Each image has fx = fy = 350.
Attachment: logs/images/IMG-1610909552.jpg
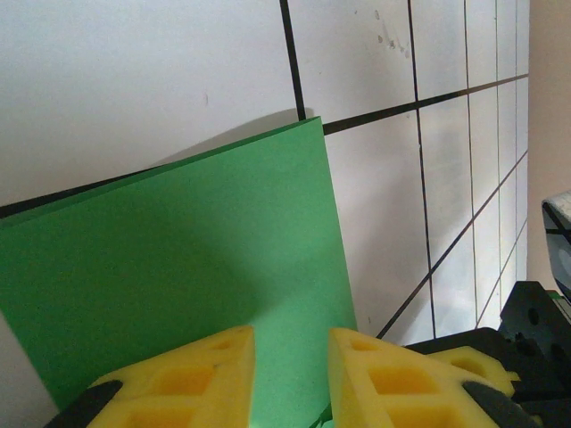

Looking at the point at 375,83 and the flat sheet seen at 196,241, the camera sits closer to the flat sheet seen at 196,241.
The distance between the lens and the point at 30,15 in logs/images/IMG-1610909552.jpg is 6.0 centimeters.
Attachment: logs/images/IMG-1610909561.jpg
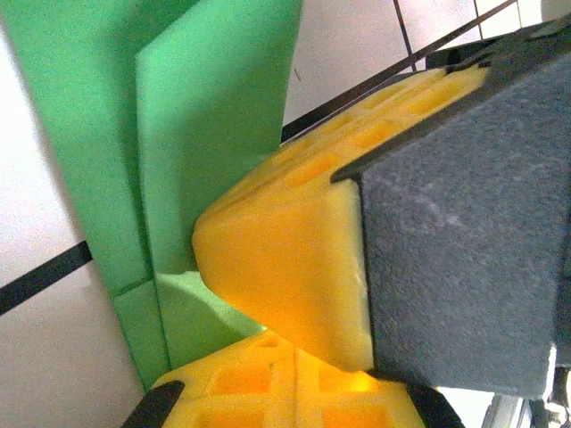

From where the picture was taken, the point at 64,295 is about 6.4 centimeters away.
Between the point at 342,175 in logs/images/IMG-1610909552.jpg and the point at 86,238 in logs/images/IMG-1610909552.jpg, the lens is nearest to the point at 86,238 in logs/images/IMG-1610909552.jpg.
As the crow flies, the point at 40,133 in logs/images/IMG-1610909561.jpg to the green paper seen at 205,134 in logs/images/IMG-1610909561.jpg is 3.0 centimeters.
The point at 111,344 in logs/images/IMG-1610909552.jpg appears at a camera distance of 7.1 centimeters.
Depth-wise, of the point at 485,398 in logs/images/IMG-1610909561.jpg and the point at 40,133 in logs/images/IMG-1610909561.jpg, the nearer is the point at 40,133 in logs/images/IMG-1610909561.jpg.
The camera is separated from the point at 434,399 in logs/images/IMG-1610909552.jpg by 5.9 centimeters.
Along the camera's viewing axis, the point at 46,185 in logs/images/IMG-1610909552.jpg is 6.3 centimeters out.
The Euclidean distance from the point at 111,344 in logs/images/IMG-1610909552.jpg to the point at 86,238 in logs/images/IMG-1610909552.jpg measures 2.3 centimeters.
